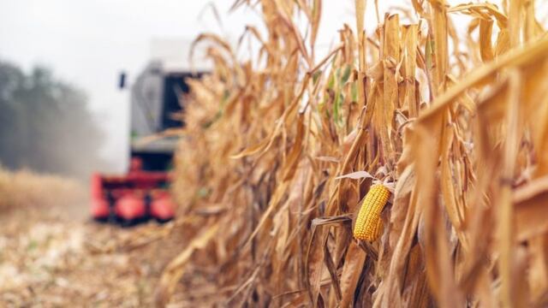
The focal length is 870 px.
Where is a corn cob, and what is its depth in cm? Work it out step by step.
Pixel: (372, 214)
Endpoints: (363, 239), (381, 184)
Apparent size = √((381 - 363)² + (239 - 184)²) = 58 px
Actual size ≈ 17.0 cm
Distance from the camera = focal length × actual size / apparent size = 870 × 17.0 / 58 = 255.0 cm
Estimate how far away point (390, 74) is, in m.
2.645
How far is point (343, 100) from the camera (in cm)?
290.3
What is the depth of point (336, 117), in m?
2.905
